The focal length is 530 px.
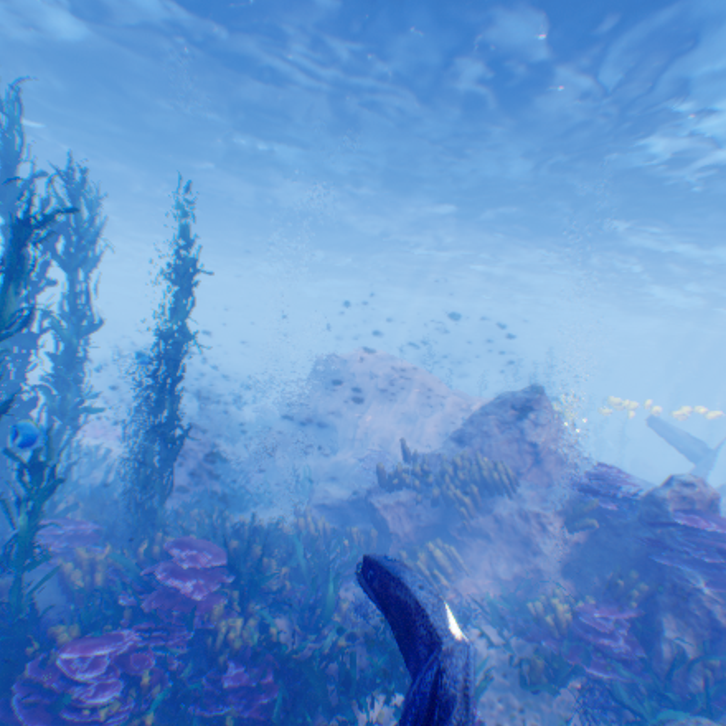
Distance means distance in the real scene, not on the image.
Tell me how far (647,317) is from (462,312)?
17.5m

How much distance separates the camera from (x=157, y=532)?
9.78 meters

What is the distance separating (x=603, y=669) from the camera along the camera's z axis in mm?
7411

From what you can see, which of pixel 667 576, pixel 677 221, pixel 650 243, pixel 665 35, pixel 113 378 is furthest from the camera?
pixel 113 378

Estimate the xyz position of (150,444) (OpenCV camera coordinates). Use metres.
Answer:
(-3.88, 1.51, 9.71)

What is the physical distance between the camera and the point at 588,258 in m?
29.3

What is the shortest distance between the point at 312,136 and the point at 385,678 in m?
17.3

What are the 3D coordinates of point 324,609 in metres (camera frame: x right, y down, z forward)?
(-0.60, 3.84, 8.09)

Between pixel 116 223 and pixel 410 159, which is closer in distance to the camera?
pixel 410 159

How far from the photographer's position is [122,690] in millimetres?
6632

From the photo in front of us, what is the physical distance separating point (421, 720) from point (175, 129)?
70.1 ft

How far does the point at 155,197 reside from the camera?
29.2 metres

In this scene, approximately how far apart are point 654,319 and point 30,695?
48414 millimetres

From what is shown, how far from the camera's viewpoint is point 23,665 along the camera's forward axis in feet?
21.9

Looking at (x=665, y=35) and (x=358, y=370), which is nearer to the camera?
(x=665, y=35)

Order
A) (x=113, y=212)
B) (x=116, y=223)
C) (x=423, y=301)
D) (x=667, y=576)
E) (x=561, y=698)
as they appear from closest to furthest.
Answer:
(x=561, y=698) < (x=667, y=576) < (x=113, y=212) < (x=116, y=223) < (x=423, y=301)

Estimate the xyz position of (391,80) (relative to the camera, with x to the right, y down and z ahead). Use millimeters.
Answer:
(812, -7836, 14900)

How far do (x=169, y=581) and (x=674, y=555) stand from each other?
7.62m

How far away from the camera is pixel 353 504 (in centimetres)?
1235

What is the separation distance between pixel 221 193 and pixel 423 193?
34.5 feet

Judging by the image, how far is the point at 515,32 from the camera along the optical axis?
12285 mm

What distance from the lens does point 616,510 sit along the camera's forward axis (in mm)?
9114

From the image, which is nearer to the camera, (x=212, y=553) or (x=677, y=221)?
(x=212, y=553)
